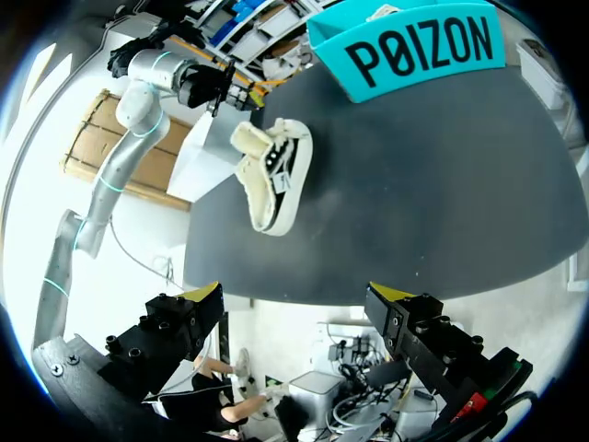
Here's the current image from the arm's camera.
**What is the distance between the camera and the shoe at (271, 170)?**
0.315 metres

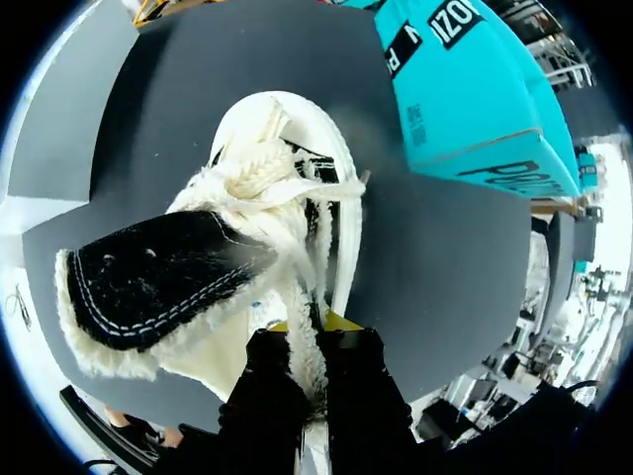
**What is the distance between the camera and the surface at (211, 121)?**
0.164 metres

